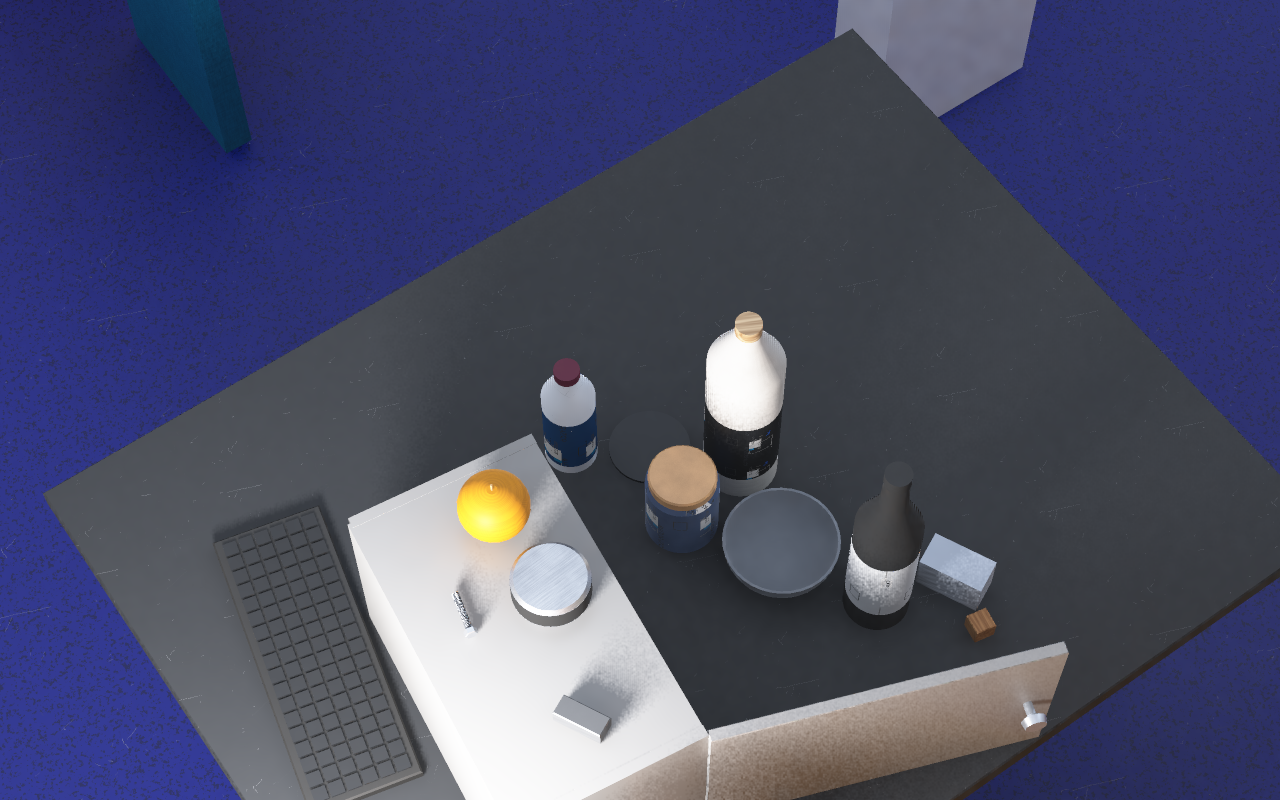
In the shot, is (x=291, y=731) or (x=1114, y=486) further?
(x=1114, y=486)

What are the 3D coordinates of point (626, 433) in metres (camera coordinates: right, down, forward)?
(-0.016, 0.040, 2.843)

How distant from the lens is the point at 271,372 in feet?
9.49

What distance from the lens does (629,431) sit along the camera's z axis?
284.5cm

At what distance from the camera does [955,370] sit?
9.481ft

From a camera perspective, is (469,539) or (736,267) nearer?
(469,539)

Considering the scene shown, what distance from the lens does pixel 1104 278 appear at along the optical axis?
154.05 inches

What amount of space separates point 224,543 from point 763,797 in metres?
0.69

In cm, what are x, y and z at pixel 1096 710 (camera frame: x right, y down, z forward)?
(67.4, 45.8, 353.0)

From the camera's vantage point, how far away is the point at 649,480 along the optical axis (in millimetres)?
2684

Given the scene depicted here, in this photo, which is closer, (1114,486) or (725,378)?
(725,378)

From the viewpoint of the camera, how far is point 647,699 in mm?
2430

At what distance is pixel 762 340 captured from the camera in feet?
8.46

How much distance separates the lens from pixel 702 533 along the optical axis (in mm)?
2733

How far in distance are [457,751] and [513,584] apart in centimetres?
18.9

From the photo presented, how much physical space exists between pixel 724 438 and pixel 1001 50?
1.57 meters

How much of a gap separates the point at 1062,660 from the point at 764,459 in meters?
0.45
